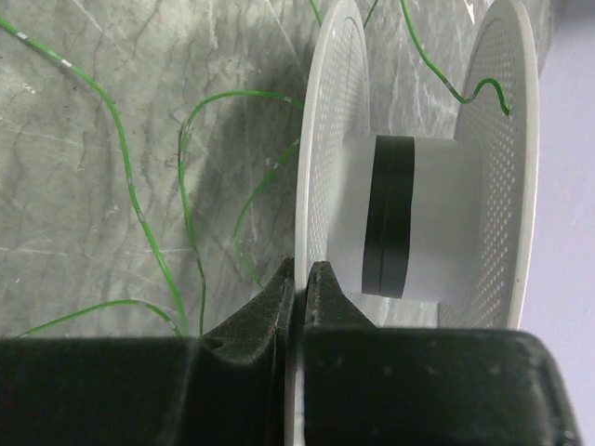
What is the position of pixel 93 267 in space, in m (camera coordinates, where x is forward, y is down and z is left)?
(0.174, 0.018, 0.085)

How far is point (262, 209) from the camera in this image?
0.775 ft

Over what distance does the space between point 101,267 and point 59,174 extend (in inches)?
1.70

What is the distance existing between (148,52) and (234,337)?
5.19 inches

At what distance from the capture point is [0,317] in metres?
0.15

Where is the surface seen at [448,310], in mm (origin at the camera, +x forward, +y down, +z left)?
(183, 41, -70)

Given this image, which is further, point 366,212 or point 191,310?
point 191,310

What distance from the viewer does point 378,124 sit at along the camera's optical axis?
29.8cm

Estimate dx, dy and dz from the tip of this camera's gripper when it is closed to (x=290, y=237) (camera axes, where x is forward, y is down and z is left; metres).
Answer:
(0.112, -0.009, 0.008)

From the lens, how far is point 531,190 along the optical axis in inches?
4.15

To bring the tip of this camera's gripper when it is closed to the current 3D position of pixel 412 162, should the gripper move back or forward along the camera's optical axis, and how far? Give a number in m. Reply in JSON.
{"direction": "forward", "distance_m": 0.025}

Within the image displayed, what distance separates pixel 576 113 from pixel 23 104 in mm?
649

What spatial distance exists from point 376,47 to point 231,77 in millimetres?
124

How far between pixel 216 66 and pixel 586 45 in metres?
0.62

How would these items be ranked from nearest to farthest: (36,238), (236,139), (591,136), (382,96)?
(36,238) → (236,139) → (382,96) → (591,136)

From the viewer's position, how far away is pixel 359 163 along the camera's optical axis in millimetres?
178

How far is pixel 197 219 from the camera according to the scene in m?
0.20

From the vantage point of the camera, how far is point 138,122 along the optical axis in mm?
170

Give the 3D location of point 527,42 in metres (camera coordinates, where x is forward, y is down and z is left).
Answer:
(0.115, -0.054, -0.069)

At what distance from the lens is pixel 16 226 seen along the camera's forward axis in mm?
149

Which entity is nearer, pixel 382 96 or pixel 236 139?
pixel 236 139

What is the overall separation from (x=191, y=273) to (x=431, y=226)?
0.12 m

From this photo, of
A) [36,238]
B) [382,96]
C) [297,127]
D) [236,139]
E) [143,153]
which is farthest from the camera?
[382,96]

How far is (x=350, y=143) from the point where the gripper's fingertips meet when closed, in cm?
6.8

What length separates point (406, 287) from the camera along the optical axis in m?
0.18

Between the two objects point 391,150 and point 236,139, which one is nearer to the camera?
point 391,150

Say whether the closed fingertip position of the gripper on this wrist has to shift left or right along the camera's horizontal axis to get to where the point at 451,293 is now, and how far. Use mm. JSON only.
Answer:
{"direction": "right", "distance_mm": 64}
